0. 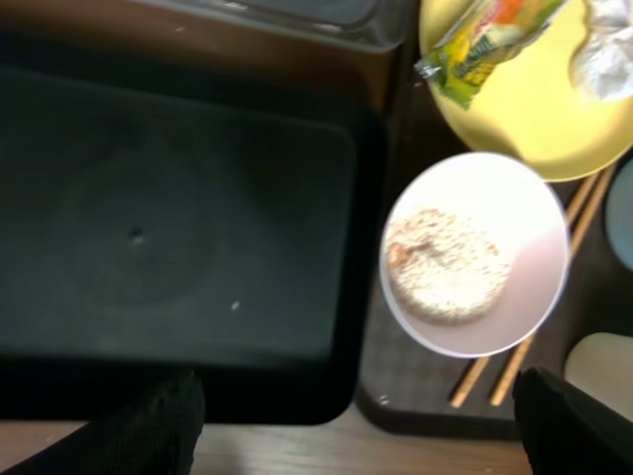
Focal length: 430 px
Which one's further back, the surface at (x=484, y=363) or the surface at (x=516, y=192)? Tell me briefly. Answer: Probably the surface at (x=484, y=363).
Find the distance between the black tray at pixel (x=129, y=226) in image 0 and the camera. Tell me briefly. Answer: It's 0.257 m away.
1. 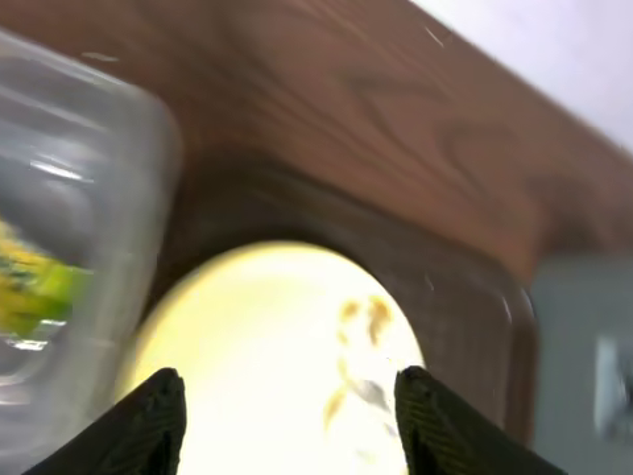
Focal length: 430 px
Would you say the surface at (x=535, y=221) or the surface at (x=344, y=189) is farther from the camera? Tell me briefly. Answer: The surface at (x=535, y=221) is the more distant one.
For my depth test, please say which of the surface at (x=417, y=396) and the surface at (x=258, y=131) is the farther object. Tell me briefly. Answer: Looks like the surface at (x=258, y=131).
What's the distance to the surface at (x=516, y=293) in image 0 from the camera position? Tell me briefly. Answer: It's roughly 0.277 m from the lens.
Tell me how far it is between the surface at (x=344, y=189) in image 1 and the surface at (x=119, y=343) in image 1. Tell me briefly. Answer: approx 0.170 m
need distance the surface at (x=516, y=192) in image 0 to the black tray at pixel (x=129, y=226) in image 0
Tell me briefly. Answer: Looks like 0.228 m.
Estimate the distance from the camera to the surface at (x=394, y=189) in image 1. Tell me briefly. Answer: The depth is 0.318 m.
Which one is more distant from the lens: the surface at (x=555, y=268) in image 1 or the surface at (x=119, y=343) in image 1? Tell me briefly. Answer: The surface at (x=555, y=268) in image 1.
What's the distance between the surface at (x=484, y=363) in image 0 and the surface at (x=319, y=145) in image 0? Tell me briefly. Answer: Roughly 0.189 m.
